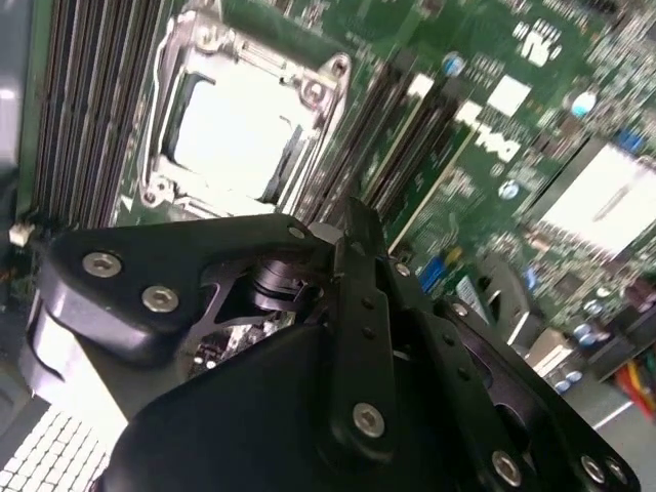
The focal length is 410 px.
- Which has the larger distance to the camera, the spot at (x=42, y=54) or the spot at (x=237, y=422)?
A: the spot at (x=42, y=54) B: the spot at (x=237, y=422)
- A
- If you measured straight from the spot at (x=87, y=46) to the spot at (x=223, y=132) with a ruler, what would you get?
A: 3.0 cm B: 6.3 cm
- B
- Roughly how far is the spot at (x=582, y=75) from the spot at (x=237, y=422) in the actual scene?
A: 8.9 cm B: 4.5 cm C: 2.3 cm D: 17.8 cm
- D
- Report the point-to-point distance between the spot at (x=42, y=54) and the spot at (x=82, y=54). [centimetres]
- 1.7 cm
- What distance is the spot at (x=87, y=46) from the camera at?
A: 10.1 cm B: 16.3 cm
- B
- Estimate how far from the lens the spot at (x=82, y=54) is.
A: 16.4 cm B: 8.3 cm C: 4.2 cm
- A
